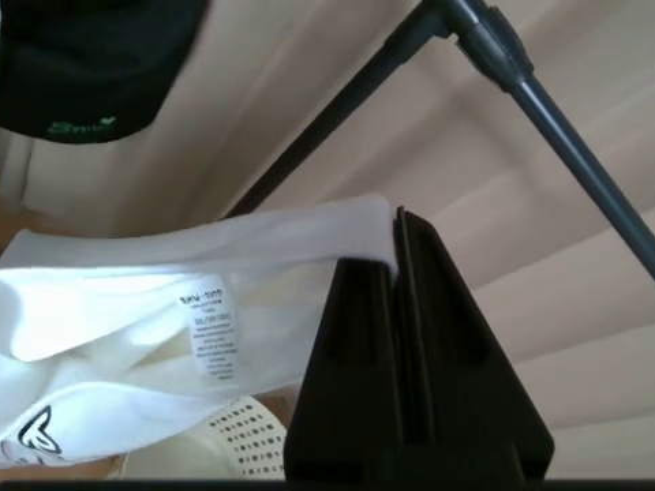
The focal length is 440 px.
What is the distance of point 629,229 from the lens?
336 millimetres

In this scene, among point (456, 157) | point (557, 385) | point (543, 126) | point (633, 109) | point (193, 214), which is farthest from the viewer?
point (193, 214)

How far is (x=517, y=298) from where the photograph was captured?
72.3 cm

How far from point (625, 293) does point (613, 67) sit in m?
0.332

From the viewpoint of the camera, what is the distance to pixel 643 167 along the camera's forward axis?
0.519 metres

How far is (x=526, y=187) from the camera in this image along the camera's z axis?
1.986ft

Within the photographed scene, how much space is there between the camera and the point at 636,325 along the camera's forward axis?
0.646m

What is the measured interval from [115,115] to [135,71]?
4.33 inches

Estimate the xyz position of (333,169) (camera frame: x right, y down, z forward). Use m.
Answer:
(0.011, -0.131, 0.771)

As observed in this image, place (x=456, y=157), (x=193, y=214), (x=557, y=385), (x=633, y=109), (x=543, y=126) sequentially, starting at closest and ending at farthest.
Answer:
(x=543, y=126), (x=633, y=109), (x=456, y=157), (x=557, y=385), (x=193, y=214)

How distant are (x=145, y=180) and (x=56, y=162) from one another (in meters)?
0.243

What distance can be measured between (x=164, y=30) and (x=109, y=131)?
8.80 inches

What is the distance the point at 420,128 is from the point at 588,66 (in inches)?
9.04

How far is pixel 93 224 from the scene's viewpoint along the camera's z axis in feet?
3.943

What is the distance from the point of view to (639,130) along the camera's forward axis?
497 millimetres

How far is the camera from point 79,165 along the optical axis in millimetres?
1049

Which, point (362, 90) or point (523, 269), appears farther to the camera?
point (523, 269)

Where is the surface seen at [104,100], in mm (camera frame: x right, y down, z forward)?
(-310, -203, 637)

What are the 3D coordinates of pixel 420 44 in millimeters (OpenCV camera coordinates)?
(68, -146, 317)

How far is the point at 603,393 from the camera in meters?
0.757

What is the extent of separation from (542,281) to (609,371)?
217 mm

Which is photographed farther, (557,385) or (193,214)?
(193,214)
